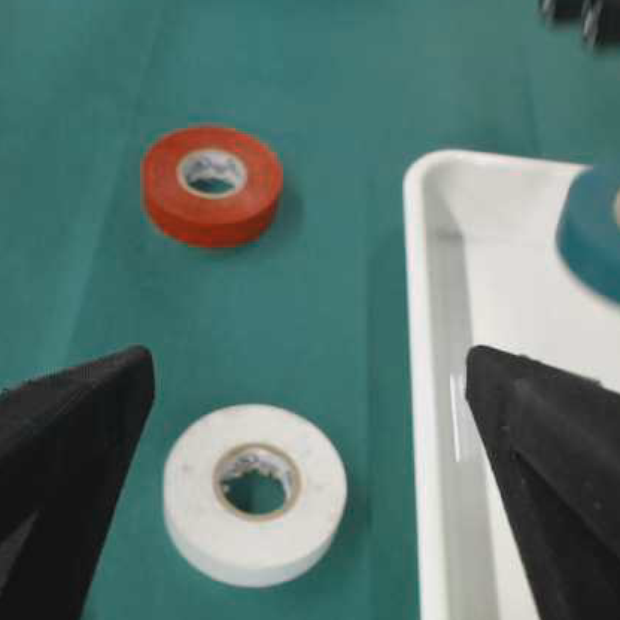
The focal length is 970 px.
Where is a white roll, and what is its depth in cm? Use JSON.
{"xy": [239, 549], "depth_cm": 38.6}
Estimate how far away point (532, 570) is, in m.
0.127
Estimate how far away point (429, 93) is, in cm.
60.5
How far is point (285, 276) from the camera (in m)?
0.496
